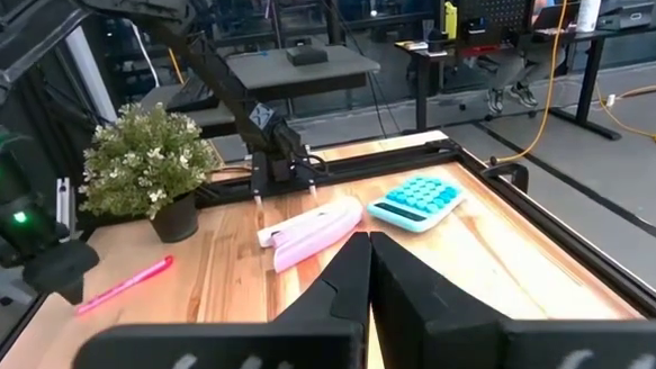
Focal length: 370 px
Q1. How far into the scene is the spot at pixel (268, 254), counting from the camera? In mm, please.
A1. About 554 mm.

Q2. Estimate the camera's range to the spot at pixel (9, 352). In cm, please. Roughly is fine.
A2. Around 44 cm.

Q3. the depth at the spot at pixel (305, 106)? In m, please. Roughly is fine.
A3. Looks like 3.59 m.

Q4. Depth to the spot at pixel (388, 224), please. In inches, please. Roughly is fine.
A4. 23 in or so.

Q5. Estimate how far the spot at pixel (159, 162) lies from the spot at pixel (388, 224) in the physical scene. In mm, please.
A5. It's about 352 mm.

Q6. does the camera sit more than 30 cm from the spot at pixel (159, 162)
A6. yes

